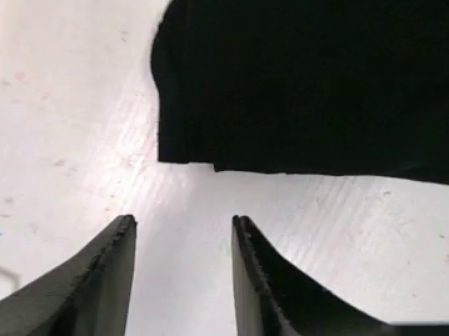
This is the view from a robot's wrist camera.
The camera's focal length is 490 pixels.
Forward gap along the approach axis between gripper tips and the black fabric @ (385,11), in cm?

Around 7.7 centimeters

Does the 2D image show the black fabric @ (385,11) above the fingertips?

Yes

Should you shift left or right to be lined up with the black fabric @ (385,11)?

Right

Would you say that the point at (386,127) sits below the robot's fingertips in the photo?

No

